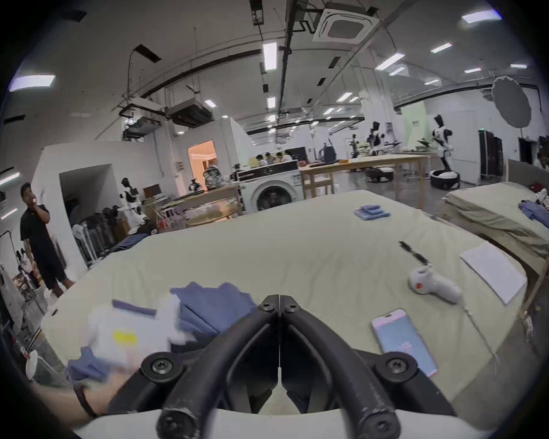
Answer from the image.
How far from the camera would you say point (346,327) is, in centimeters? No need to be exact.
25 cm.
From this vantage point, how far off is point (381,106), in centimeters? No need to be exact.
463 cm.
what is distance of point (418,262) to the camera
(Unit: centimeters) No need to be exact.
33 cm.
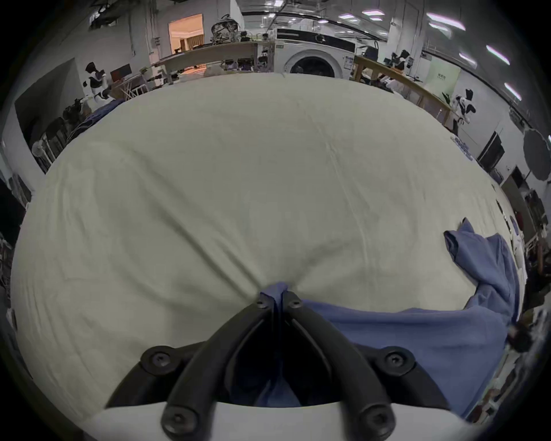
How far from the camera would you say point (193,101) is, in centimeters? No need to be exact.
26 cm.
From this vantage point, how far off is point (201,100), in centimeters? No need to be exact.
26 cm.
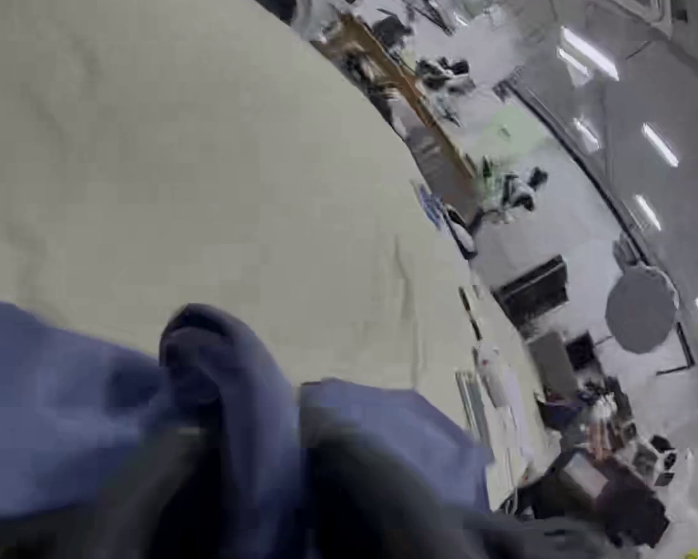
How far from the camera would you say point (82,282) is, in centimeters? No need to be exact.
12 cm.
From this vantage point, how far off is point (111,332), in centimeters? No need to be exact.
13 cm.
